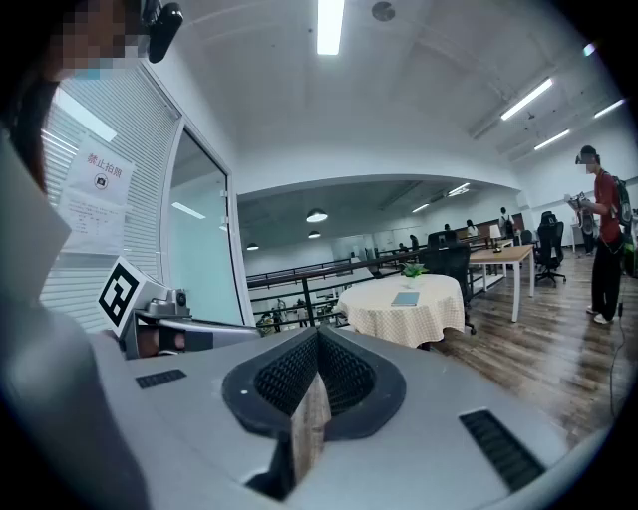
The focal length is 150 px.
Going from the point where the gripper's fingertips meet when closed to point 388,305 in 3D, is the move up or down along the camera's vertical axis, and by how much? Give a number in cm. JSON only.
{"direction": "down", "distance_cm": 27.0}

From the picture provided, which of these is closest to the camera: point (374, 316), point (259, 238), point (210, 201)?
point (374, 316)

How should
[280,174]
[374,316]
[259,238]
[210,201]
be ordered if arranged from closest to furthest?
1. [374,316]
2. [210,201]
3. [280,174]
4. [259,238]

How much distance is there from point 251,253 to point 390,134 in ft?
19.531

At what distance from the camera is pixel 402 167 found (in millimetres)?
1943

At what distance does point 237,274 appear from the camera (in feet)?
5.034

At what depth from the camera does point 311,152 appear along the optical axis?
1.861 meters

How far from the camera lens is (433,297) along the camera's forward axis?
30.69 inches

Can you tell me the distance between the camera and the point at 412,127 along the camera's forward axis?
2002 millimetres

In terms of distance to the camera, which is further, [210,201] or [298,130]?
[298,130]

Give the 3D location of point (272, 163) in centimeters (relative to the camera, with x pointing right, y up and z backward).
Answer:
(-59.9, 121.2, -181.5)

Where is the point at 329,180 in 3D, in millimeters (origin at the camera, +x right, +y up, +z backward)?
(167, 978, -1903)

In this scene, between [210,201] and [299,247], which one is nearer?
[210,201]

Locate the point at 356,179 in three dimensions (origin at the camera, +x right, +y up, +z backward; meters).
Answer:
(0.559, 1.047, -1.974)

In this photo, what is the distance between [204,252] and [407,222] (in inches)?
278.53

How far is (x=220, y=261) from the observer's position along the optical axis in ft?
4.718

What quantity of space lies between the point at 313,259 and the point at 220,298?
191.08 inches

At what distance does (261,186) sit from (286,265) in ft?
14.804

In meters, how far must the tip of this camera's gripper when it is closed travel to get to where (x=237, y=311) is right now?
1.724

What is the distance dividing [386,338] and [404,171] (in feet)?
7.535

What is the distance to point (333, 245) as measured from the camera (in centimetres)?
619.4

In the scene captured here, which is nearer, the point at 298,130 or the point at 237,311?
the point at 237,311

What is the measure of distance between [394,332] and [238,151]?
270.6 cm

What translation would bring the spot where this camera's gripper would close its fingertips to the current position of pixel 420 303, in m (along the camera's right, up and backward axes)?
(0.594, -0.232, -0.629)

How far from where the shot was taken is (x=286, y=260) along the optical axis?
6.066 metres

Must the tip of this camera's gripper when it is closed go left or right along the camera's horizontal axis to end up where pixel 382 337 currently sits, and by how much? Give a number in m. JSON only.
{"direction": "right", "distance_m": 0.393}

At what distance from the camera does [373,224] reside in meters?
5.985
